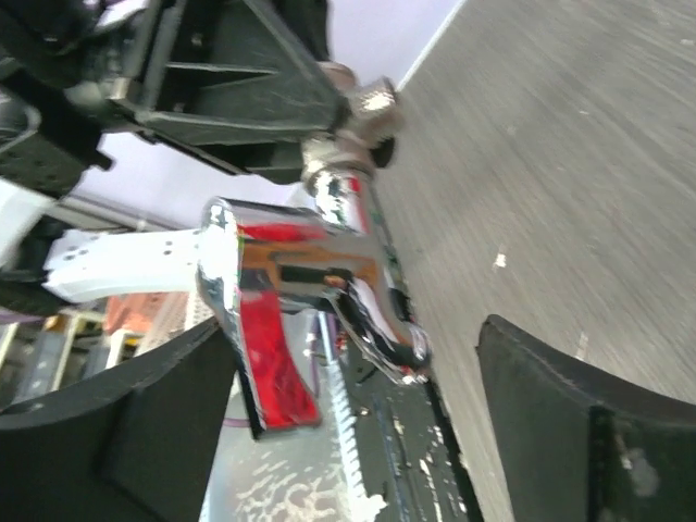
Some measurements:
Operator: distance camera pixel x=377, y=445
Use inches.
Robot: 16.5 in.
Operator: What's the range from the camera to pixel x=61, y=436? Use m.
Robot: 0.065 m.
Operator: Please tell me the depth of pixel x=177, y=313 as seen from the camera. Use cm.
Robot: 84.4 cm.
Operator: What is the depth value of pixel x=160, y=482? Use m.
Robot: 0.096 m.
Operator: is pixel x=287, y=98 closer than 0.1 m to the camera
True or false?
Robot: False.
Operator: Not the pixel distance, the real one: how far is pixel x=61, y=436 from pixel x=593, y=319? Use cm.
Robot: 29.7 cm.
